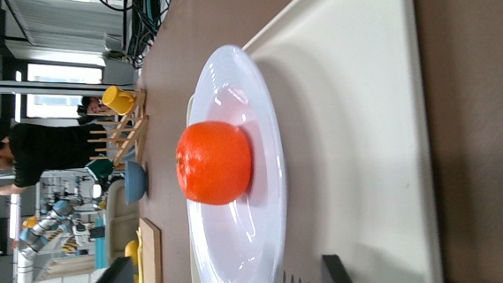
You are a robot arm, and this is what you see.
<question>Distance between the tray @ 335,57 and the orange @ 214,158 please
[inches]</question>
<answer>Around 4.9 inches.</answer>
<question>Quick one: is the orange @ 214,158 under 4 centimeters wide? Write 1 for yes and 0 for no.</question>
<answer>0</answer>
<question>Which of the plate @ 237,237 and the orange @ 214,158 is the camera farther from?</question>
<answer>Probably the plate.</answer>
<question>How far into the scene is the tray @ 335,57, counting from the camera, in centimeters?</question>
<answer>Looks like 19.6 centimeters.</answer>
